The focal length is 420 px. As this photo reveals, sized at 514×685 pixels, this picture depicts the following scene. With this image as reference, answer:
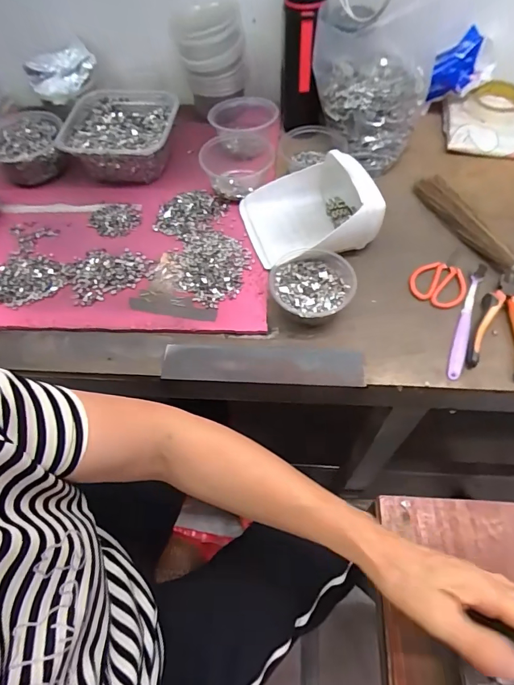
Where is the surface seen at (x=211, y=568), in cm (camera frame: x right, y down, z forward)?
(-6.1, 30.7, 56.8)

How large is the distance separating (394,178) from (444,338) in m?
0.308

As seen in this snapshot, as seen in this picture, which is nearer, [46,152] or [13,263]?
[13,263]

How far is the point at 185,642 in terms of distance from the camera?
0.519 meters

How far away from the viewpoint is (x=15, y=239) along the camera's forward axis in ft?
2.079

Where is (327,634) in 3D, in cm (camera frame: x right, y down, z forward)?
(16.2, 67.4, 96.3)

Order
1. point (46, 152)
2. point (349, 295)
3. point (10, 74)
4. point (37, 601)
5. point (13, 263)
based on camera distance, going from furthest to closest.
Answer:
point (10, 74) → point (46, 152) → point (13, 263) → point (349, 295) → point (37, 601)

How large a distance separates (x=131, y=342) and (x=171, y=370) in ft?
0.238

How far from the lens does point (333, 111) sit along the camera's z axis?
26.02 inches

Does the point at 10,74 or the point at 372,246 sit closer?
the point at 372,246

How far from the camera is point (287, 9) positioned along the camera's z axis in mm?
620

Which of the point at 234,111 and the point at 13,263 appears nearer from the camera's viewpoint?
the point at 13,263

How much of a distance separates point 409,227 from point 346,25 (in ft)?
0.950

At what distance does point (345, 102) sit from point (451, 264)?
11.50 inches

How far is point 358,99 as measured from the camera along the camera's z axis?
0.618 meters

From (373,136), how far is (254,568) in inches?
26.17

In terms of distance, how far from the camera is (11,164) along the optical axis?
67.0cm

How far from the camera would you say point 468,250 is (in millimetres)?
580

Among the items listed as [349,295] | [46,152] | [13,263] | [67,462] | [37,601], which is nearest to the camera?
[37,601]

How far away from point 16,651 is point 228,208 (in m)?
0.570

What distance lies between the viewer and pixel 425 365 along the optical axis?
506 mm

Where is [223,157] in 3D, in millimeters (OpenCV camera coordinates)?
(-58, -315, 711)

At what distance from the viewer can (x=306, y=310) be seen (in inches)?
20.10
